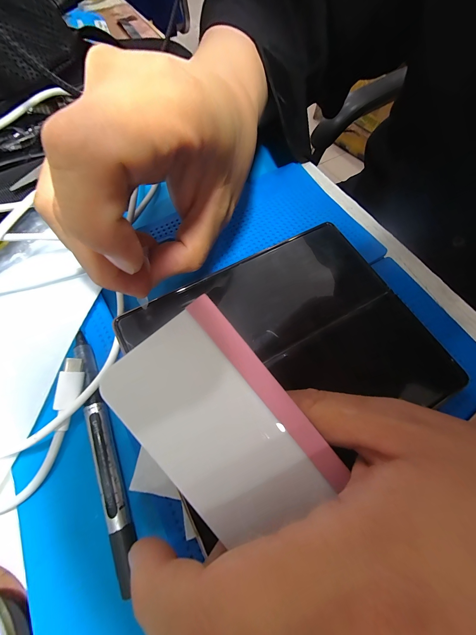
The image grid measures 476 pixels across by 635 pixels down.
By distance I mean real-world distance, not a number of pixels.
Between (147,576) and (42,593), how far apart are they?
0.074m

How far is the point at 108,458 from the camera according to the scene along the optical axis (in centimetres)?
11.7

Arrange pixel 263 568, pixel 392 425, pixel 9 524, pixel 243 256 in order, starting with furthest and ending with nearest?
pixel 243 256 → pixel 9 524 → pixel 392 425 → pixel 263 568

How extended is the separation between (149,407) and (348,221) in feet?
0.597

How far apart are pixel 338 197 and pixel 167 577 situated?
245 mm

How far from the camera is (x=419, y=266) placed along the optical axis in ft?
0.601

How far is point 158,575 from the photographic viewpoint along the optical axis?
0.232 ft

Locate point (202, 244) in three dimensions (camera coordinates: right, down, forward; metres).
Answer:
(-0.019, -0.038, 0.131)

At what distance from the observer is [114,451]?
0.392 ft

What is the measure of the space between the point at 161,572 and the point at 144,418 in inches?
1.66

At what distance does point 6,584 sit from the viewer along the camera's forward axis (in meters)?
0.103

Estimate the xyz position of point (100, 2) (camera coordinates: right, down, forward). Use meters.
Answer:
(-0.197, -0.452, 0.357)

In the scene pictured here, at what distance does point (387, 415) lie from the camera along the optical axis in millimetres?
89

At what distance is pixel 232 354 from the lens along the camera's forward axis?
3.68 inches

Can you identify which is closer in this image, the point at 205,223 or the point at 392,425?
the point at 392,425

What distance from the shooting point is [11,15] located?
19.2 cm

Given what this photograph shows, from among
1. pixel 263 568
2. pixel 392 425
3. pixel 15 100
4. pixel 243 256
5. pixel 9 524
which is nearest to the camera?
pixel 263 568

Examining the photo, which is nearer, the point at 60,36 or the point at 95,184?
the point at 95,184

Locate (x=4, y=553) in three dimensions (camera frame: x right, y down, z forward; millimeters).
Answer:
(-101, 102, 108)

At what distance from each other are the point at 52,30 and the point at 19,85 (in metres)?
0.065

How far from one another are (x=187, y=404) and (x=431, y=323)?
0.155m

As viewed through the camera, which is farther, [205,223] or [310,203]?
[310,203]

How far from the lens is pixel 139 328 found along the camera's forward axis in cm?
13.9
